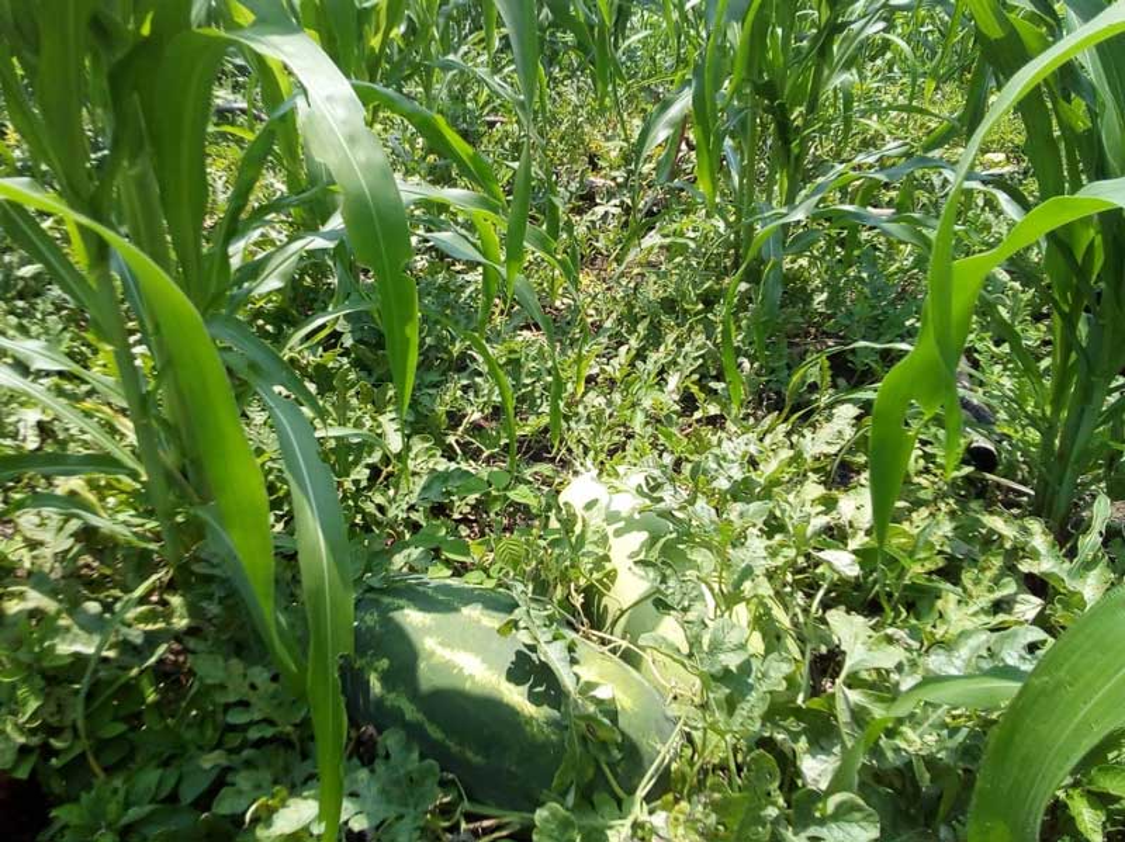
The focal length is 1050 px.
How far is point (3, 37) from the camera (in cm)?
99.7
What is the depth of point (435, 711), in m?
1.125
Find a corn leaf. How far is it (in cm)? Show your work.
Location: (353, 180)
Opposite edges: (274, 9), (404, 413)
Span in the image = √((404 - 274)² + (413 - 9)²) = 424 px
Real span ≈ 37.8 cm
Distance from the camera = focal length × real span / span in the image = 1050 × 37.8 / 424 = 93.6 cm
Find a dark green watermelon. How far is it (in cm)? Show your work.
Location: (484, 692)
Opposite edges: (357, 638), (656, 759)
Span in the image = √((656 - 357)² + (759 - 638)²) = 323 px
Real span ≈ 34.9 cm
Distance from the camera = focal length × real span / span in the image = 1050 × 34.9 / 323 = 113.5 cm
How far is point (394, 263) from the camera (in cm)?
94.6
